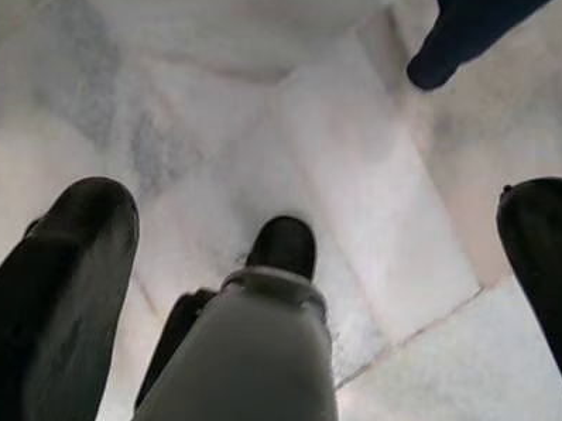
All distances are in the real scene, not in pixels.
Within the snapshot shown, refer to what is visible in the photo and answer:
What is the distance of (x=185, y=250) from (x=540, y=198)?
0.572m

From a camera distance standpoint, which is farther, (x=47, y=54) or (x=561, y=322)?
(x=47, y=54)

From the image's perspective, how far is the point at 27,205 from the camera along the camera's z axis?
648mm

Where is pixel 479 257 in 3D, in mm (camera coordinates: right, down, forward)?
(210, 49, 634)

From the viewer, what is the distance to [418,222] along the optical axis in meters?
0.633

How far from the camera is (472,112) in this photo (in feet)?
2.044

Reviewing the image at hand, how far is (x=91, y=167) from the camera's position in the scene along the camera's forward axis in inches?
25.25

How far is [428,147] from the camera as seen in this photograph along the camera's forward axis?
2.056 ft

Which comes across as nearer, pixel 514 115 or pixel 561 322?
pixel 561 322

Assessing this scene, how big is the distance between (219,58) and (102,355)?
57.2cm

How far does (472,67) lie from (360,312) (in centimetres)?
29.2

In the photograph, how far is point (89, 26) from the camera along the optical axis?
24.66 inches

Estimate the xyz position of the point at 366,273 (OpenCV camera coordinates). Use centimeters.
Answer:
(9.2, 6.7, 63.9)

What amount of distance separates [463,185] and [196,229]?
294mm

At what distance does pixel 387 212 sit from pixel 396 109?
11.2 centimetres

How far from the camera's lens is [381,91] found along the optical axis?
623 mm

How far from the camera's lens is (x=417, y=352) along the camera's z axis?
645 millimetres

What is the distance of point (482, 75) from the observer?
62.0 cm

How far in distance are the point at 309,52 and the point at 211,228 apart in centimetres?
22.4

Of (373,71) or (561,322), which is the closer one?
(561,322)

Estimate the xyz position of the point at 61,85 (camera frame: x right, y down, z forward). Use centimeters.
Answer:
(-25.5, -14.5, 63.3)
